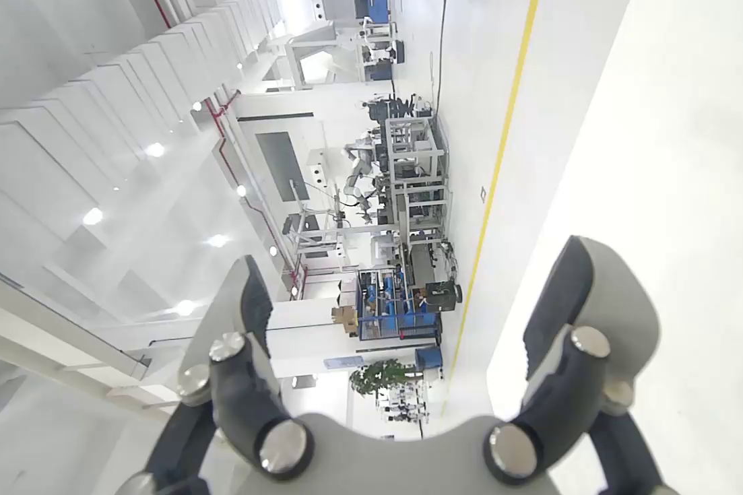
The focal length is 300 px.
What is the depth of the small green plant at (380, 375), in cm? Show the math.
True size: about 112.6 cm
Edge pixels: (351, 389), (405, 365)
Size in the image = sqrt((405 - 351)^2 + (389 - 365)^2) = 59 px
Distance = focal length * true size / size in the image = 300 * 112.6 / 59 = 572.5 cm
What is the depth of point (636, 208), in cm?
26.4
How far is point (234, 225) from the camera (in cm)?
613.7
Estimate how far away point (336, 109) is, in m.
6.37
